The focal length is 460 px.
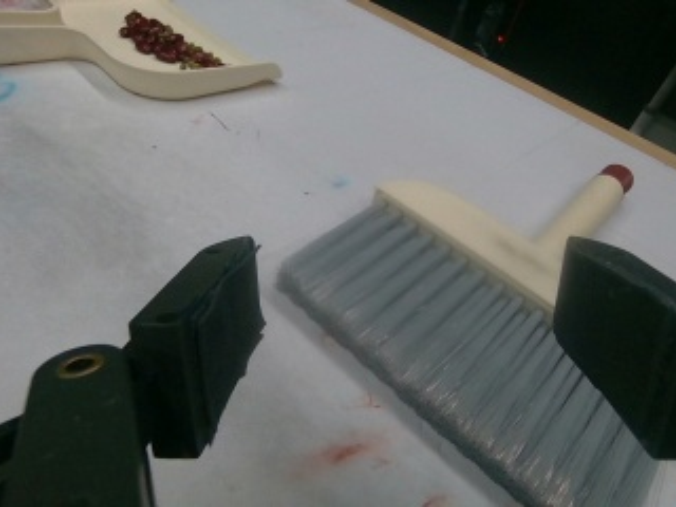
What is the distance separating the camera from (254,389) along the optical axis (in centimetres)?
16.0

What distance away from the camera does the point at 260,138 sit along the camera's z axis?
276mm

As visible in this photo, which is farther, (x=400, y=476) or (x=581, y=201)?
(x=581, y=201)

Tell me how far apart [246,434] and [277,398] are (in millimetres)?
16

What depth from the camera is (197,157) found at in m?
0.250

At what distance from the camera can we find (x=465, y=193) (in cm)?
27.6

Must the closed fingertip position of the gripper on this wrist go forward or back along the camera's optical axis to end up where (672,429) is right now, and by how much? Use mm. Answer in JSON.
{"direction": "back", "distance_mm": 45}

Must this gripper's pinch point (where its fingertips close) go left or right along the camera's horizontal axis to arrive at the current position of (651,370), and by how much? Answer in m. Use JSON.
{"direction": "right", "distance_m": 0.033}

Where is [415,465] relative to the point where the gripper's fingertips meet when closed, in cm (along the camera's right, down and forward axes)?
(0.9, 6.4, 3.9)

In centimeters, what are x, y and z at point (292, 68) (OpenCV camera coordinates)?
(-3.4, -14.3, 35.8)

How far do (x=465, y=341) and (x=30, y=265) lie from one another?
0.168 meters

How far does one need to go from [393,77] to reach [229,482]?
33.9 cm

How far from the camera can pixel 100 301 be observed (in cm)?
17.5

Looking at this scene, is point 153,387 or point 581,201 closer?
point 153,387

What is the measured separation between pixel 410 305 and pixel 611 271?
0.107 metres

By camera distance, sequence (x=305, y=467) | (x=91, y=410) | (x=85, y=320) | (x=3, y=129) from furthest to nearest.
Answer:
1. (x=3, y=129)
2. (x=85, y=320)
3. (x=305, y=467)
4. (x=91, y=410)

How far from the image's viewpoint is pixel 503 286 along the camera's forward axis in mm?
192

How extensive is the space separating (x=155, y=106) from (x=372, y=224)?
0.160 m

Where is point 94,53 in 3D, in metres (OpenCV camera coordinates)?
(-0.151, -0.125, 0.296)

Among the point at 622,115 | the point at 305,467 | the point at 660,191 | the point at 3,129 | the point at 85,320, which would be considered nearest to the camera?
the point at 305,467

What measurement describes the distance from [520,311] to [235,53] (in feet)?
0.939

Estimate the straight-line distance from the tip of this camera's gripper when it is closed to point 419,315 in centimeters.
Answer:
7.2

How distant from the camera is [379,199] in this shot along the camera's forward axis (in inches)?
8.75

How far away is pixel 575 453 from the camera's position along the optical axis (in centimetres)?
14.7

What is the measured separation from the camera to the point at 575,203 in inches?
10.01

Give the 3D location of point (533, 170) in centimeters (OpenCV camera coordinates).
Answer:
(13.8, -5.9, 31.3)
